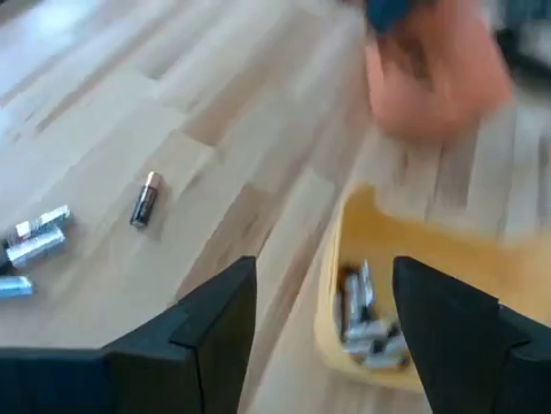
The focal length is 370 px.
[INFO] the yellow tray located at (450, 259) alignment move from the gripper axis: Right 5.4 inches and down 4.4 inches
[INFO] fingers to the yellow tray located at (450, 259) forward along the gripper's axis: 8.9 inches
